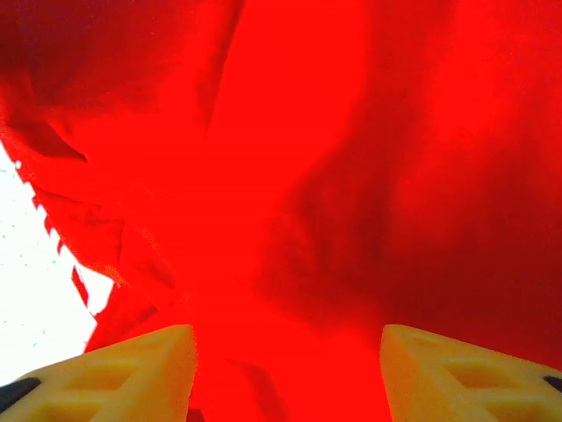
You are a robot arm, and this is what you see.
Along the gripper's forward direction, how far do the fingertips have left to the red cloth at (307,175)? About 73mm
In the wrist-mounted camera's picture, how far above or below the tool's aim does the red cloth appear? Up 22mm
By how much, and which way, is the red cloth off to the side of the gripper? Right 9mm
